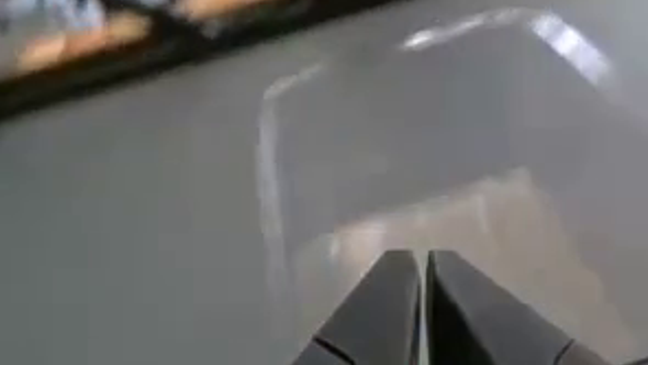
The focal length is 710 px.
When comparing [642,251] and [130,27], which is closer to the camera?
[642,251]

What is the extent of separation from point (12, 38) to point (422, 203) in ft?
1.639

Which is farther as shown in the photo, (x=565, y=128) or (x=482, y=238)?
(x=565, y=128)

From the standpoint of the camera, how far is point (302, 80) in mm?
652

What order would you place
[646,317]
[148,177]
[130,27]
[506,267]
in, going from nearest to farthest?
1. [646,317]
2. [506,267]
3. [148,177]
4. [130,27]

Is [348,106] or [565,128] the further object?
[348,106]

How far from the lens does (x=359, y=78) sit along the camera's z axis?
62.7 cm

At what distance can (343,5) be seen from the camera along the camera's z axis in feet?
2.360

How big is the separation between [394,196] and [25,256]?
0.907 ft

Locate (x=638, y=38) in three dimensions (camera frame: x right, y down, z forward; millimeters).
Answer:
(248, -114, 553)

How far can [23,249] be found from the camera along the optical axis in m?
0.550

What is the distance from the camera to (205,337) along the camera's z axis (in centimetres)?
41.9

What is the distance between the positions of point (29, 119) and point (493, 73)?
0.465 metres

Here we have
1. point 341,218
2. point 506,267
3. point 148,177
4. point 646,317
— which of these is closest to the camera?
point 646,317

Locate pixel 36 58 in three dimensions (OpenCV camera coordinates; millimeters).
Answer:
(-292, -127, 750)

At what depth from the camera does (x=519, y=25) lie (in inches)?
24.61

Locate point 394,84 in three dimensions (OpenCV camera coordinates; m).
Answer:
(0.059, -0.082, 0.599)

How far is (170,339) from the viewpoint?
426 millimetres

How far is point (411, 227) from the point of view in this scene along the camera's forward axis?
443 millimetres

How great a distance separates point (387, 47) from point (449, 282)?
58.6cm

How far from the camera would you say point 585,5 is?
24.54 inches

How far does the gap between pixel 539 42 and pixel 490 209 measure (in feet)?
0.718

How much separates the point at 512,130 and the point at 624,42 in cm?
14.0
